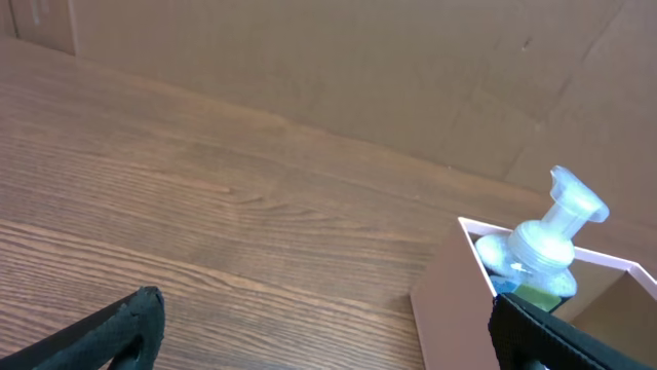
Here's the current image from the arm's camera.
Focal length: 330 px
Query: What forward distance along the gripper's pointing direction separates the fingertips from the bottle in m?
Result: 0.12 m.
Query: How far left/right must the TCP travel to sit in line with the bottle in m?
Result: Right 0.15 m.
